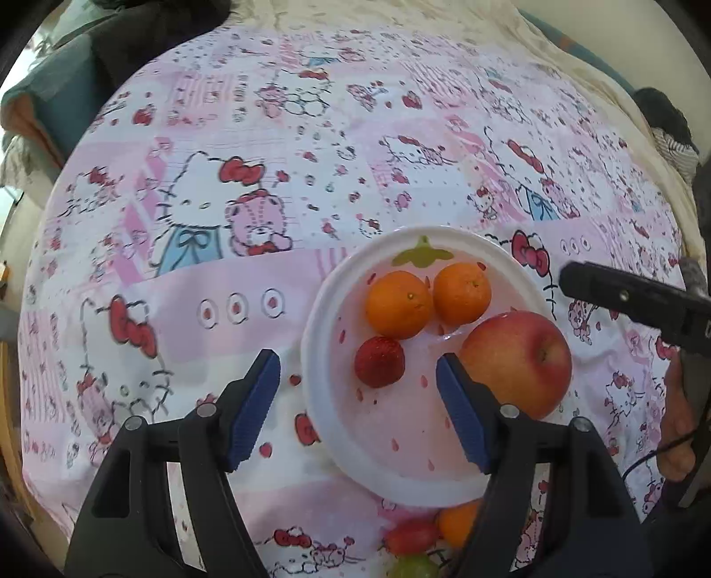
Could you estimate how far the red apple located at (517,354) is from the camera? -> Looks like 0.128m.
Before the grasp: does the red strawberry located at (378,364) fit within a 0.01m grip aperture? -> no
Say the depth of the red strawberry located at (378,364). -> Looks like 0.156m.
